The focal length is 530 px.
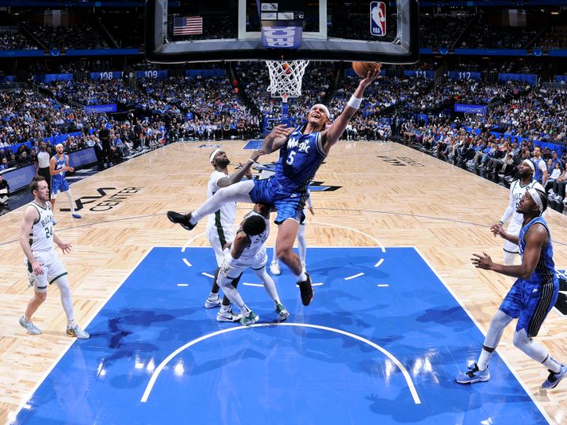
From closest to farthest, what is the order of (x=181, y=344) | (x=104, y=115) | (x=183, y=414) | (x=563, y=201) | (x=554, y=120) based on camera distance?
(x=183, y=414)
(x=181, y=344)
(x=563, y=201)
(x=554, y=120)
(x=104, y=115)

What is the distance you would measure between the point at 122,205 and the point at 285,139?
8.69 metres

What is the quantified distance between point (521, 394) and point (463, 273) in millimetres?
3347

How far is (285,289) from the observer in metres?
7.48

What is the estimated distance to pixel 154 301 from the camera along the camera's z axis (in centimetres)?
702

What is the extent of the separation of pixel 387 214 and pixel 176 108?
87.7ft

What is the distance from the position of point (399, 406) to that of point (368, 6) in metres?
5.02

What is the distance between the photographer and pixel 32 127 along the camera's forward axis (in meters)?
22.5

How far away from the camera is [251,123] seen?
33326 mm

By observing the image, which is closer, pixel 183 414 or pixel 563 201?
pixel 183 414

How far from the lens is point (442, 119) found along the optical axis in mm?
31265

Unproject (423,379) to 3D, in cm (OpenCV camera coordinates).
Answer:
(137, 163, 519)

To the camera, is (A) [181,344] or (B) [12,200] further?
(B) [12,200]

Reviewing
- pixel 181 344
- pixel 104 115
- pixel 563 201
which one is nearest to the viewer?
pixel 181 344

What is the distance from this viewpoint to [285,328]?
625 cm

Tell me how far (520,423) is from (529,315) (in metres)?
0.91

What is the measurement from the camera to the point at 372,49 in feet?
21.8

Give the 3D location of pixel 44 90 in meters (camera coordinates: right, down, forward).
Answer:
(-15.82, -8.07, 34.88)

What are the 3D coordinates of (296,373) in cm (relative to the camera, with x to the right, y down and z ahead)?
(13, 160, 526)

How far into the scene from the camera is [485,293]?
7.39 m

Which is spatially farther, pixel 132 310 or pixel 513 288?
pixel 132 310

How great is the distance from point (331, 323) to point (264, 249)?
1281mm

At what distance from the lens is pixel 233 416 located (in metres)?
4.55
